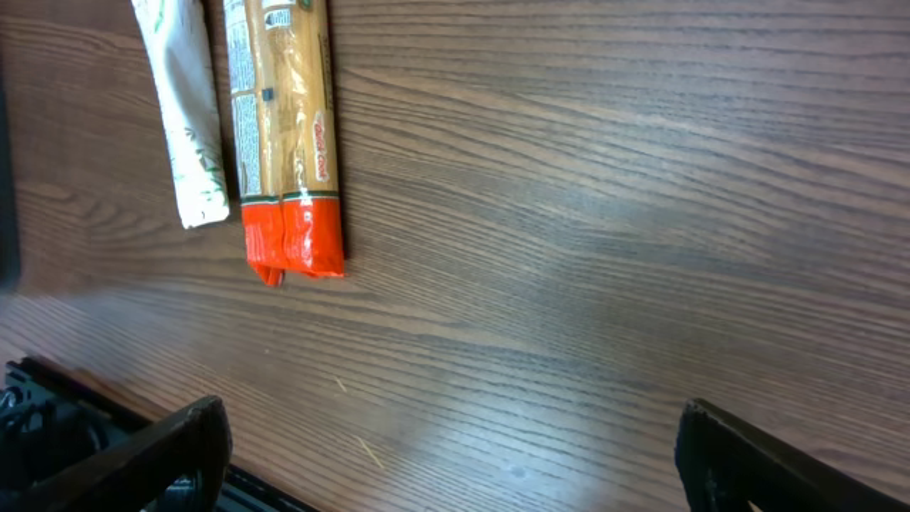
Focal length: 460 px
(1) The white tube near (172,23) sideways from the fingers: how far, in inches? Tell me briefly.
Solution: Approximately 8.5 inches left.
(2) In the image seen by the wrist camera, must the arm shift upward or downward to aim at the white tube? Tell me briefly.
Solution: Move up in the image.
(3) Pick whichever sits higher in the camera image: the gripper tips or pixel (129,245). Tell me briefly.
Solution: Pixel (129,245) is higher in the camera image.
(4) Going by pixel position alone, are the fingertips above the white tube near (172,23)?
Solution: No.
